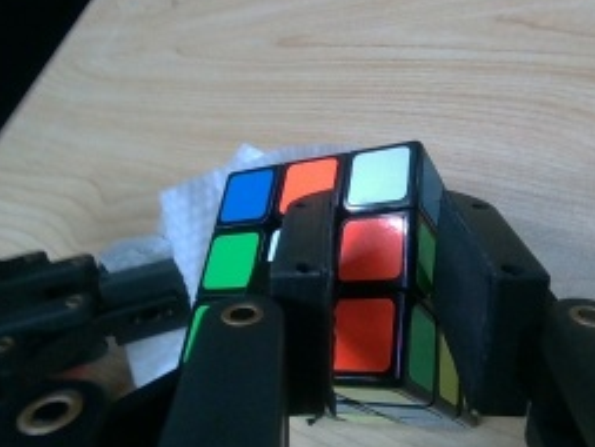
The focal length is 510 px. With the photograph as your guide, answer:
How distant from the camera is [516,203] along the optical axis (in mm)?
154

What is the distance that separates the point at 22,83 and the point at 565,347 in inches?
22.18

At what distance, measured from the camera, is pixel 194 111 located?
0.283 meters

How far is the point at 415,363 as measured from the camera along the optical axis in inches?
3.42

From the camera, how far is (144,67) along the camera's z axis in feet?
1.127

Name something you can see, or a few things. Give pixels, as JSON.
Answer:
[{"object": "cube", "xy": [309, 182]}, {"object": "tissue", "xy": [191, 208]}]

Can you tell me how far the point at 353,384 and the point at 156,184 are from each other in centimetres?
20.9

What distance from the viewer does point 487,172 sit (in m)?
0.165

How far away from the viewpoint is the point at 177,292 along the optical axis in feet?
0.552

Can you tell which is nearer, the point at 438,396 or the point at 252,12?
the point at 438,396

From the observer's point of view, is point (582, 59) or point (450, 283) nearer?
point (450, 283)

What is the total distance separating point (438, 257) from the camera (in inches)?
3.80

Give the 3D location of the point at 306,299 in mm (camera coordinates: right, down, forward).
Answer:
(2, 11, 74)

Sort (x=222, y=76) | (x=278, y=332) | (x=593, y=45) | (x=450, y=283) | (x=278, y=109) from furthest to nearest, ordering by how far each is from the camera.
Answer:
(x=222, y=76) → (x=278, y=109) → (x=593, y=45) → (x=450, y=283) → (x=278, y=332)

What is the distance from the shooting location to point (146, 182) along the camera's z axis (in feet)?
0.905

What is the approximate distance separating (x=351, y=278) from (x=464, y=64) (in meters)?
0.134

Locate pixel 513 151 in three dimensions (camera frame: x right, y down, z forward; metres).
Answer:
(0.072, -0.024, 0.163)

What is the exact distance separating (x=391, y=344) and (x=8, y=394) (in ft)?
0.367
